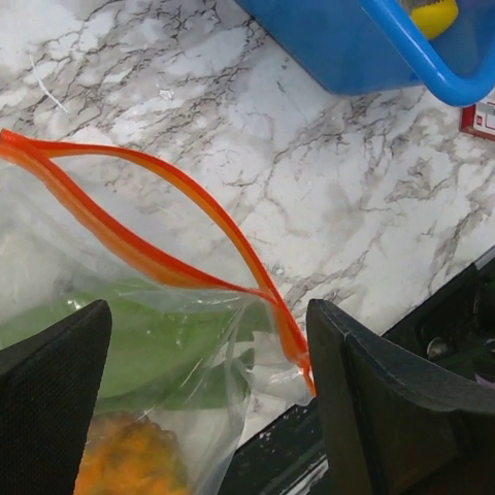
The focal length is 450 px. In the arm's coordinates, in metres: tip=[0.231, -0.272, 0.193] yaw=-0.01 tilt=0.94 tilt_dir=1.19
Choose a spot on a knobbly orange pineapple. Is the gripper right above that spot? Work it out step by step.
Knobbly orange pineapple: pixel (133, 464)
Where the gripper would land: (104, 275)
Gap right in the image ≈ 0.001 m
Gap up in the image ≈ -0.102 m
Image right, in the arm's axes = (cos(yaw), sin(yaw)) = (cos(-0.01), sin(-0.01)) = (1.000, -0.010)
Image up, in the arm's axes = (-sin(yaw), cos(yaw)) = (0.010, 1.000)
Move = gap right × image right + gap up × image up = 0.001 × (1.000, -0.010) + (-0.102) × (0.010, 1.000) = (0.000, -0.102) m
Goal = tip + move = (0.231, -0.272) + (0.000, -0.102) = (0.231, -0.374) m
Length of the move = √(0.000² + (-0.102)²) = 0.102 m
Lined up (within 0.02 m)? 0.102 ≥ 0.02, so no
